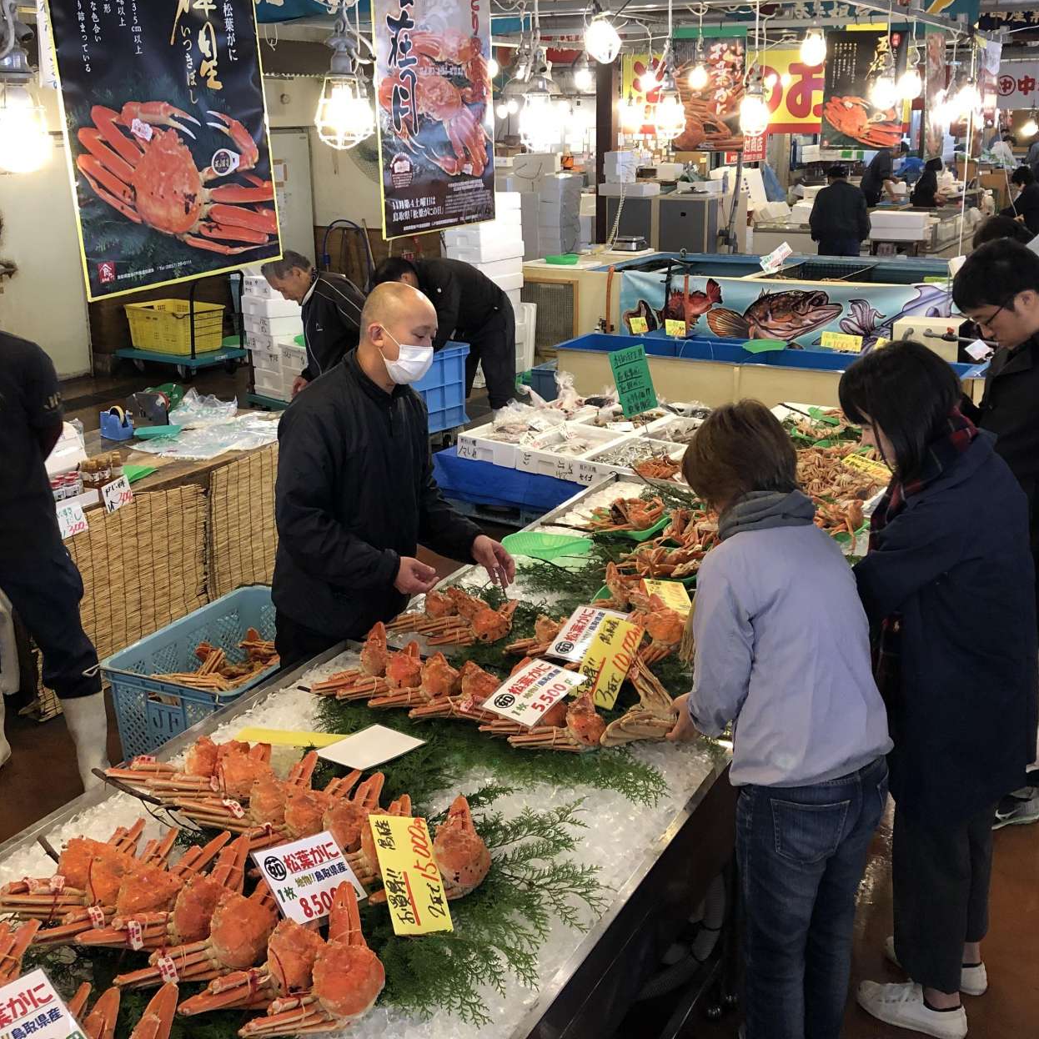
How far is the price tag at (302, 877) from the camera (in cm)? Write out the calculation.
Endpoints: (286, 842), (327, 915)
Actual size: about 15.3 cm
Size in pixels = sqrt((327 - 286)^2 + (915 - 842)^2) = 84 px
Focal length: about 1160 px
Distance from the camera = focal length * actual size / size in pixels = 1160 * 15.3 / 84 = 211.3 cm
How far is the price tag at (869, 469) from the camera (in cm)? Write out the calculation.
Endpoints: (843, 456), (890, 478)
Actual size: about 22.2 cm
Size in pixels = sqrt((890 - 843)^2 + (478 - 456)^2) = 52 px
Distance from the camera = focal length * actual size / size in pixels = 1160 * 22.2 / 52 = 495.2 cm
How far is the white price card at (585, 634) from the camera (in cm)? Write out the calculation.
Endpoints: (546, 655), (625, 614)
Actual size: about 24.3 cm
Size in pixels = sqrt((625 - 546)^2 + (655 - 614)^2) = 89 px
Distance from the camera = focal length * actual size / size in pixels = 1160 * 24.3 / 89 = 316.7 cm
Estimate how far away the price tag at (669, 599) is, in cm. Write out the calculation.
Endpoints: (643, 579), (690, 611)
Actual size: about 17.5 cm
Size in pixels = sqrt((690 - 643)^2 + (611 - 579)^2) = 57 px
Distance from the camera = focal length * actual size / size in pixels = 1160 * 17.5 / 57 = 356.1 cm
